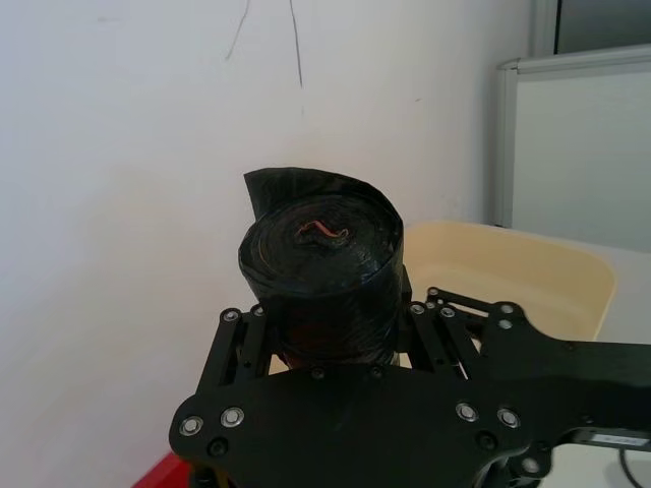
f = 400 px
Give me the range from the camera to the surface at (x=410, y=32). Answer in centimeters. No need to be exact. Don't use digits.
Forty-six centimetres.
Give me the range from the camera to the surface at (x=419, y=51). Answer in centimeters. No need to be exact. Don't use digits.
Forty-eight centimetres.
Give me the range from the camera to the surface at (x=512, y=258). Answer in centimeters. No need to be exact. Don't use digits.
Fifty-two centimetres.
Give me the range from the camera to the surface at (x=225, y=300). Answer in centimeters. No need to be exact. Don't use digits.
Thirty-six centimetres.
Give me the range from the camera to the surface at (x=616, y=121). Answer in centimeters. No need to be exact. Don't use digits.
Fifty-eight centimetres.
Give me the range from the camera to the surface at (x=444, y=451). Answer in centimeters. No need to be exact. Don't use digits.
Nine centimetres.
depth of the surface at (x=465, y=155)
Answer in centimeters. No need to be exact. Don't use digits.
Sixty-five centimetres.
